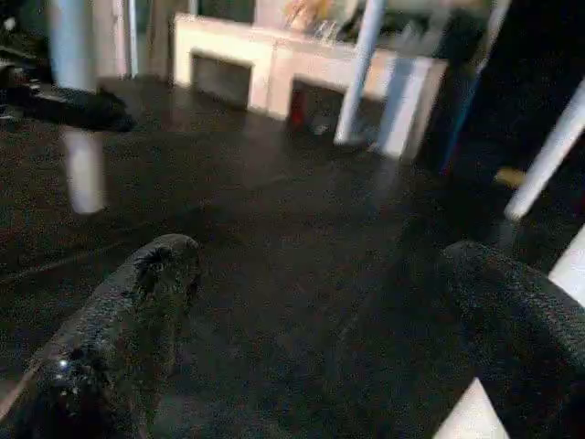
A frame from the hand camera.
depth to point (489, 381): 0.075 meters
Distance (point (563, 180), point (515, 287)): 0.685 meters
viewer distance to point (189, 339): 0.223 meters
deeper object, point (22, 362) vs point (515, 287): Point (22, 362)
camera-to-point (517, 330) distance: 0.068 meters
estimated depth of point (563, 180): 0.608 meters
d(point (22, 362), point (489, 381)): 0.225 meters
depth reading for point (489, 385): 0.075 meters
